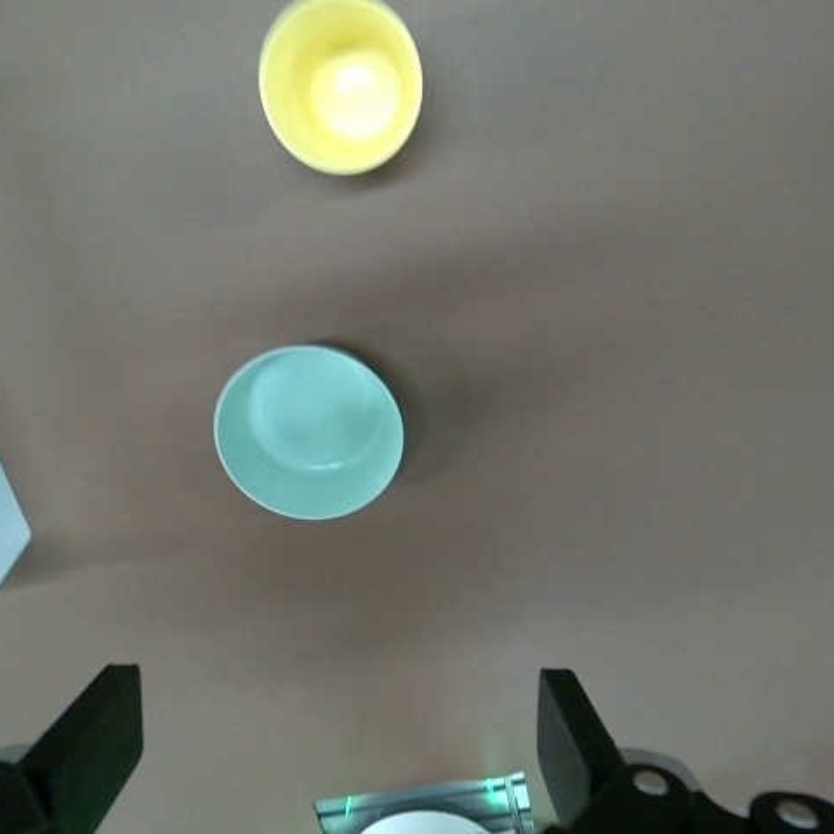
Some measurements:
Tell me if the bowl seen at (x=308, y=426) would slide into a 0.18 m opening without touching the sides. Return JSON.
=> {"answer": true}
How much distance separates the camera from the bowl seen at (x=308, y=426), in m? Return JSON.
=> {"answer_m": 0.466}
